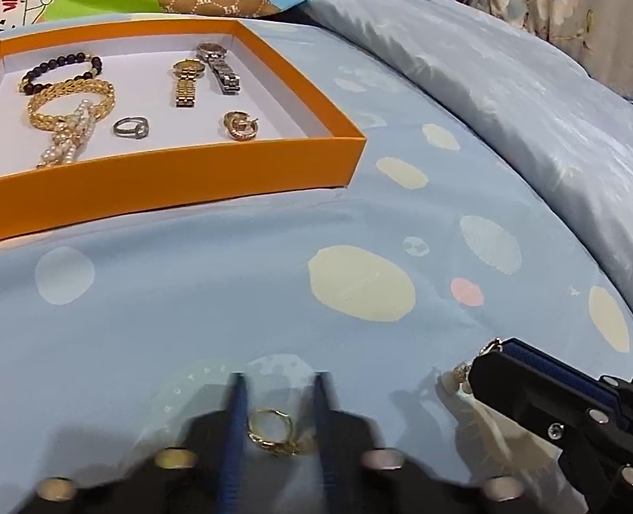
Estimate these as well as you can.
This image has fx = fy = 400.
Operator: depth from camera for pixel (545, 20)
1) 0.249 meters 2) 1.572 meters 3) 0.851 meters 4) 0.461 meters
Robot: 3
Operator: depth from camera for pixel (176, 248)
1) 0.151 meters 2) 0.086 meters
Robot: 1
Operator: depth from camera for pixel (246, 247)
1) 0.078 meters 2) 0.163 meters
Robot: 2
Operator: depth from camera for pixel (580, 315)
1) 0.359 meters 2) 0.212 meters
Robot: 2
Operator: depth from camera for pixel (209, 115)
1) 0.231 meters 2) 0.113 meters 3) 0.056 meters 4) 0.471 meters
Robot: 1
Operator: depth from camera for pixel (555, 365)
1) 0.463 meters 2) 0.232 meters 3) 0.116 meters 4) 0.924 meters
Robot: 3
